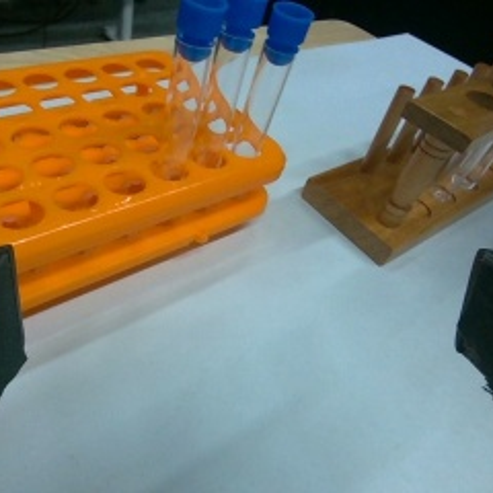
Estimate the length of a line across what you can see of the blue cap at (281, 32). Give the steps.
True span ~ 1.4 cm
Endpoints: (268, 28), (303, 39)
Apparent span = sqrt((303 - 268)**2 + (39 - 28)**2) = 37 px
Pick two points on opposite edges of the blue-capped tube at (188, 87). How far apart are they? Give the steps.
True span ~ 1.3 cm
Endpoints: (169, 83), (203, 91)
Apparent span = sqrt((203 - 169)**2 + (91 - 83)**2) = 35 px
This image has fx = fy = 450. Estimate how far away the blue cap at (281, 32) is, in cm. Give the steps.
Distance = focal length * true span / apparent span = 450 * 1.4 / 37 = 17.0 cm
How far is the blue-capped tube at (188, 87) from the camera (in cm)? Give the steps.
Distance = focal length * true span / apparent span = 450 * 1.3 / 35 = 16.7 cm
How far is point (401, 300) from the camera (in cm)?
23.7
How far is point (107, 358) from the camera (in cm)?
18.7
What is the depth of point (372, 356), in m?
0.21
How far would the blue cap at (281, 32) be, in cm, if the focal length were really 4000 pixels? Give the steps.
Distance = focal length * true span / apparent span = 4000 * 1.4 / 37 = 151.4 cm
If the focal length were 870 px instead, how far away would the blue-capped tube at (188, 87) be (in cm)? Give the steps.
Distance = focal length * true span / apparent span = 870 * 1.3 / 35 = 32.3 cm
